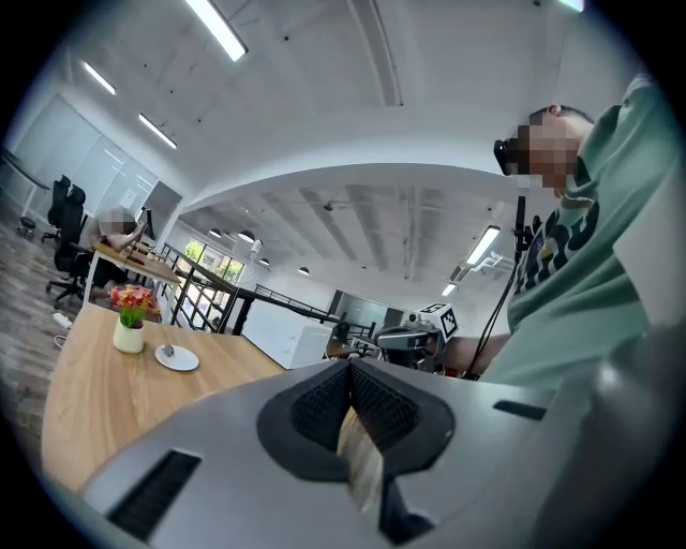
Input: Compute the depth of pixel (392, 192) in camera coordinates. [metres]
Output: about 2.88 m
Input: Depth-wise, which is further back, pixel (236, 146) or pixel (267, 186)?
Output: pixel (236, 146)
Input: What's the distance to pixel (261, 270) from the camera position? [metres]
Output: about 8.44 m
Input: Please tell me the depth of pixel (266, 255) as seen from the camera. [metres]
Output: about 8.25 m
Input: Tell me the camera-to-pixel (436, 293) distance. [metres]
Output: about 5.84 m
